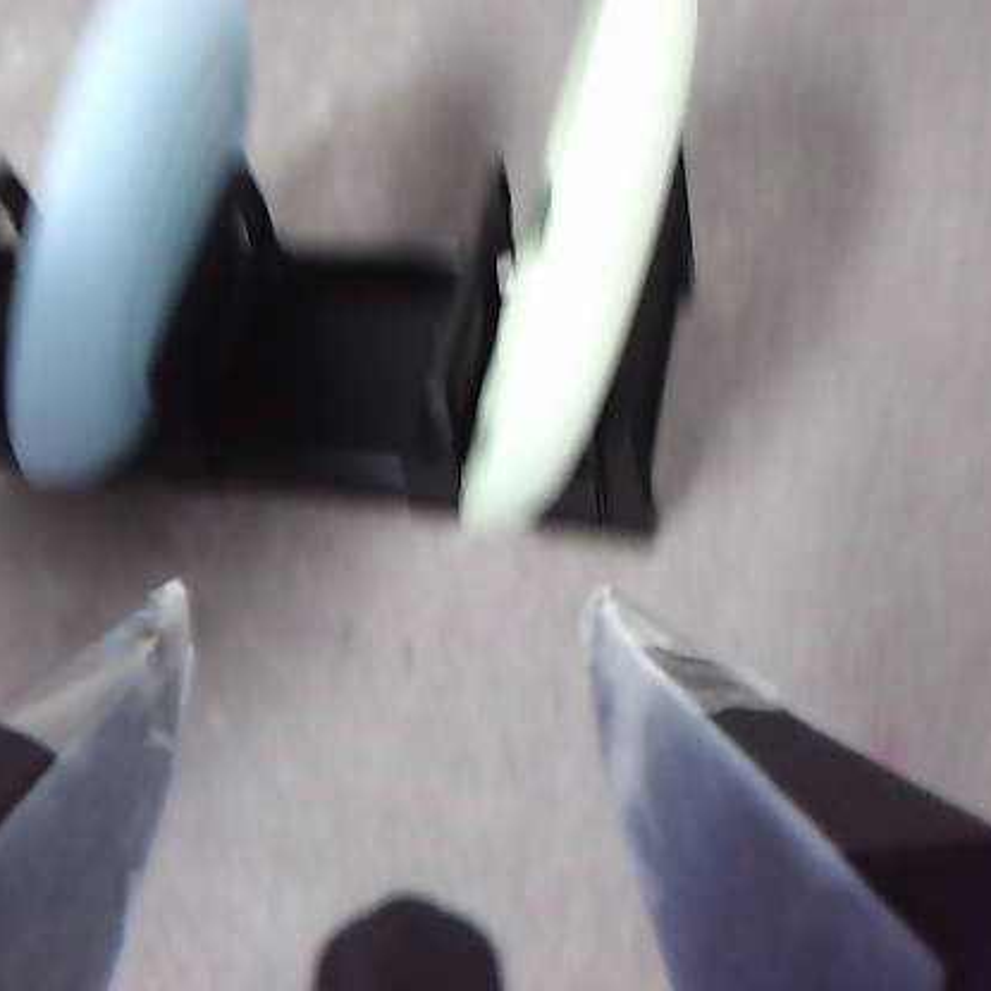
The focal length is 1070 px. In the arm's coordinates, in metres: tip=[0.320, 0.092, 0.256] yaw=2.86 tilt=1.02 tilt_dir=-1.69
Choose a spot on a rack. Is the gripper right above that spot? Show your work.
Rack: at (325, 359)
Spot straight below the gripper: (584, 965)
Error right in the image ≈ -0.087 m
Error up in the image ≈ 0.236 m
Image right, in the arm's axes = (cos(yaw), sin(yaw)) = (cos(2.86), sin(2.86)) = (-0.961, 0.278)
Image up, in the arm's axes = (-sin(yaw), cos(yaw)) = (-0.278, -0.961)
Move = error right · image right + error up · image up = -0.087 · (-0.961, 0.278) + 0.236 · (-0.278, -0.961) = (0.018, -0.251) m
Goal = tip + move = (0.320, 0.092) + (0.018, -0.251) = (0.338, -0.159) m
Distance to move = √(0.018² + (-0.251)²) = 0.252 m
Lined up (within 0.02 m)? 0.252 ≥ 0.02, so no
